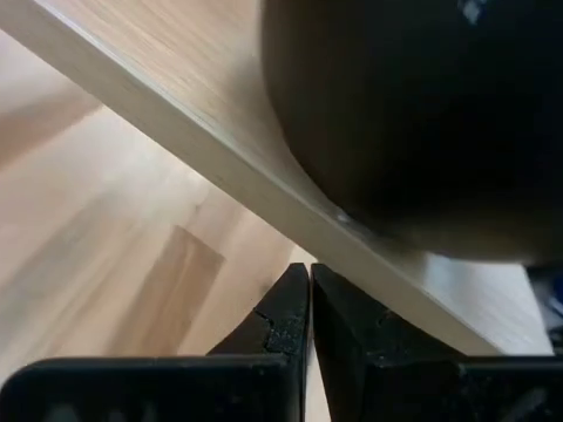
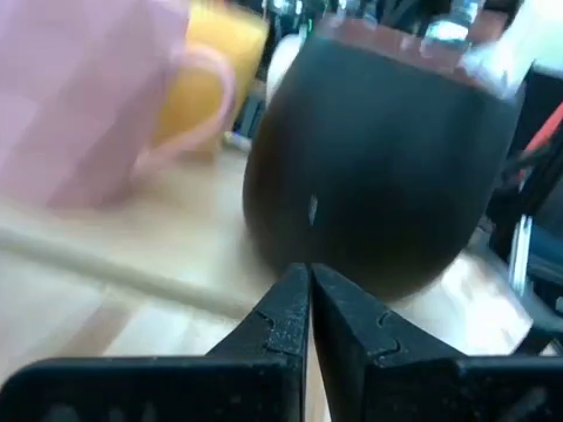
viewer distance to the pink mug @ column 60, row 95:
16.0 cm.
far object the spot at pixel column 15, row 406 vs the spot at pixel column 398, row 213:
The spot at pixel column 398, row 213.
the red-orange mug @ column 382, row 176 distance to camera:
15.4 cm.
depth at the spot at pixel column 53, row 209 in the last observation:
18.5 cm.
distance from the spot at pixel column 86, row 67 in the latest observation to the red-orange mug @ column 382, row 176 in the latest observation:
13.2 cm.
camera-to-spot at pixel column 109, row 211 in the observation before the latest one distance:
25.2 cm.
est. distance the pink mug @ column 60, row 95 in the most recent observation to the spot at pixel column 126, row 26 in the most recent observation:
4.1 cm.
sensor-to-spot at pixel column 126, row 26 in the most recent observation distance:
15.6 cm.
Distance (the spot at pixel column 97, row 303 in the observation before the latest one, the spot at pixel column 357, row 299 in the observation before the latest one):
18.3 cm.
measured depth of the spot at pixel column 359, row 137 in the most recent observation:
15.1 cm.
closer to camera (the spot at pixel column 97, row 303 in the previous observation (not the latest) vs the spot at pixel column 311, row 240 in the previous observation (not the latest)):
The spot at pixel column 311, row 240 in the previous observation (not the latest).
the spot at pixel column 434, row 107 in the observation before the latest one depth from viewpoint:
6.9 cm.
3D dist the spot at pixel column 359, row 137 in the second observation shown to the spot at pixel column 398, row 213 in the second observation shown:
3.6 cm.
